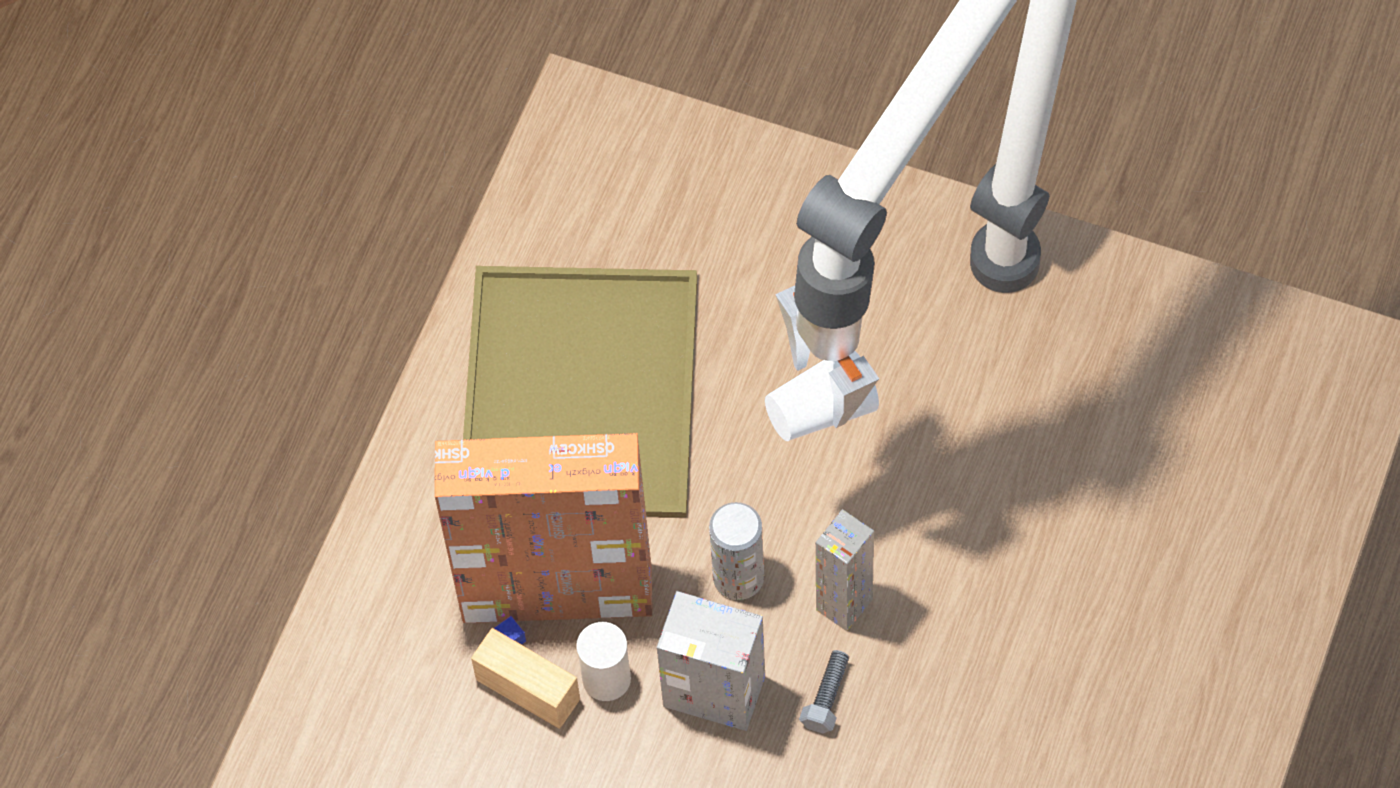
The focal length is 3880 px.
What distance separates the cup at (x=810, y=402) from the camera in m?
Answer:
3.77 m
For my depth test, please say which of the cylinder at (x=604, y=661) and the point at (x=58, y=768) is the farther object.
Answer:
the point at (x=58, y=768)
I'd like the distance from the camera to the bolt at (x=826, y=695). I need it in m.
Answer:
3.91 m
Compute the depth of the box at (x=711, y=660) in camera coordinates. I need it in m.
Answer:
3.78 m
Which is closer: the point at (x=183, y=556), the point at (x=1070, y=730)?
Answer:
the point at (x=1070, y=730)
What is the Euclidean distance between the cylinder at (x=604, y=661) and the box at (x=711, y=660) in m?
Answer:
0.13 m
